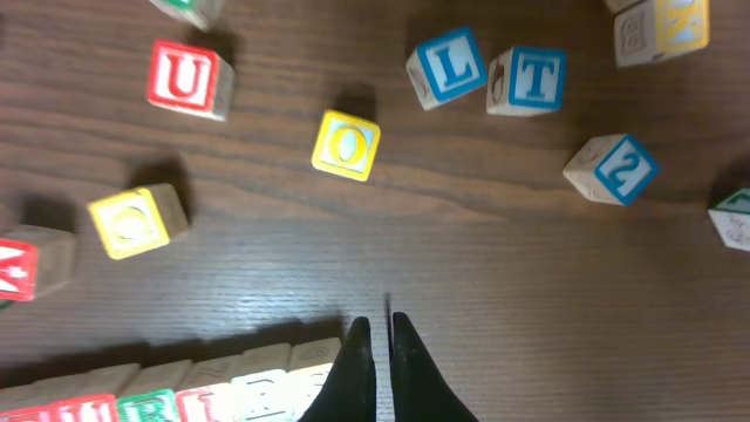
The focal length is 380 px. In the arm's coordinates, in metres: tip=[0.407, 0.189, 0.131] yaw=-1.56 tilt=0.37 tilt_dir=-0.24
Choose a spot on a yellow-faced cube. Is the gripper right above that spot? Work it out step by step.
Yellow-faced cube: at (349, 134)
Spot straight below the gripper: (350, 251)
Gap right in the picture ~ -0.001 m
Gap up in the picture ~ 0.066 m
Picture right, in the arm's axes = (cos(yaw), sin(yaw)) = (cos(-1.56), sin(-1.56)) = (0.011, -1.000)
Picture up, in the arm's axes = (-sin(yaw), cos(yaw)) = (1.000, 0.011)
Move = gap right * picture right + gap up * picture up = -0.001 * (0.011, -1.000) + 0.066 * (1.000, 0.011) = (0.066, 0.002) m
Goal = tip + move = (0.407, 0.189) + (0.066, 0.002) = (0.473, 0.191) m
Length of the move = sqrt(0.066**2 + 0.002**2) = 0.066 m
Lined up (within 0.02 m)? 0.066 >= 0.02, so no
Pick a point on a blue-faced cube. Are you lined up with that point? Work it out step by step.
Blue-faced cube: at (447, 70)
Spot straight below the gripper: (350, 251)
Gap right in the picture ~ 0.048 m
Gap up in the picture ~ 0.098 m
Picture right, in the arm's axes = (cos(yaw), sin(yaw)) = (cos(-1.56), sin(-1.56)) = (0.011, -1.000)
Picture up, in the arm's axes = (-sin(yaw), cos(yaw)) = (1.000, 0.011)
Move = gap right * picture right + gap up * picture up = 0.048 * (0.011, -1.000) + 0.098 * (1.000, 0.011) = (0.099, -0.047) m
Goal = tip + move = (0.407, 0.189) + (0.099, -0.047) = (0.506, 0.142) m
Length of the move = sqrt(0.099**2 + (-0.047)**2) = 0.110 m
Lined up (within 0.02 m)? 0.110 >= 0.02, so no
